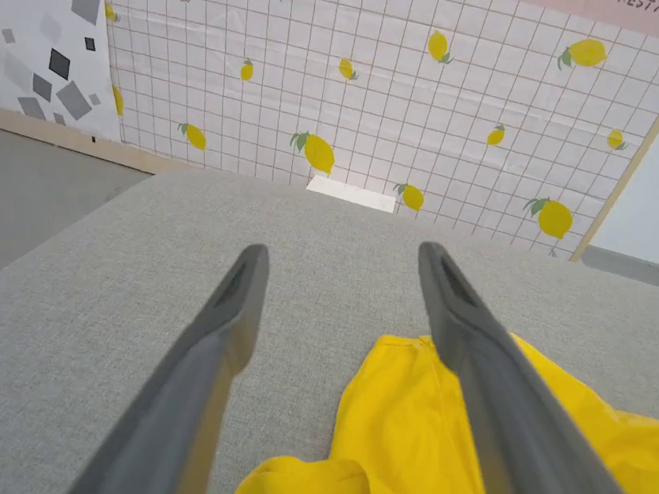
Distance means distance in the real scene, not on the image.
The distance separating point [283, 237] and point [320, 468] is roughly 0.22 m.
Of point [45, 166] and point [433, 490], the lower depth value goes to point [433, 490].
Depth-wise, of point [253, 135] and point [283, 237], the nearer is point [283, 237].
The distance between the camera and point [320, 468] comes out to 0.19 m.
